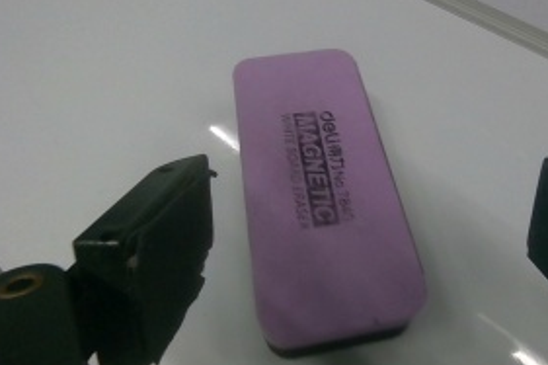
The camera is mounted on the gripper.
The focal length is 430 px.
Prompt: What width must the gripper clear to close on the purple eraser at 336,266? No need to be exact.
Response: 5cm.

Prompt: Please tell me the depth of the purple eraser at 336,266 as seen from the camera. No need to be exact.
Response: 13cm.

